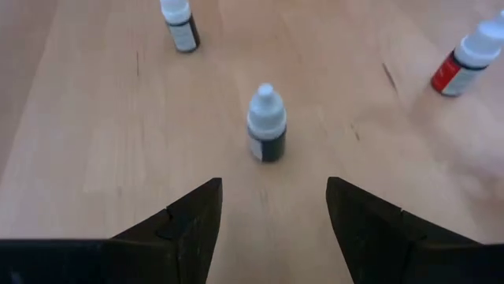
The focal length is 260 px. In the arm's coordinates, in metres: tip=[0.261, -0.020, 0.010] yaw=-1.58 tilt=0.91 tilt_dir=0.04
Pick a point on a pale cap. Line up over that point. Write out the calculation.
Pale cap: pixel (266, 125)
Where the gripper would land: (277, 204)
Gap right in the picture ~ -0.004 m
Gap up in the picture ~ 0.024 m
Picture right, in the arm's axes = (cos(yaw), sin(yaw)) = (cos(-1.58), sin(-1.58)) = (-0.009, -1.000)
Picture up, in the arm's axes = (-sin(yaw), cos(yaw)) = (1.000, -0.009)
Move = gap right * picture right + gap up * picture up = -0.004 * (-0.009, -1.000) + 0.024 * (1.000, -0.009) = (0.024, 0.004) m
New position = tip + move = (0.261, -0.020) + (0.024, 0.004) = (0.285, -0.016) m
Length of the move = sqrt(0.024**2 + 0.004**2) = 0.024 m
Lined up already (within 0.02 m)? 0.024 >= 0.02, so no
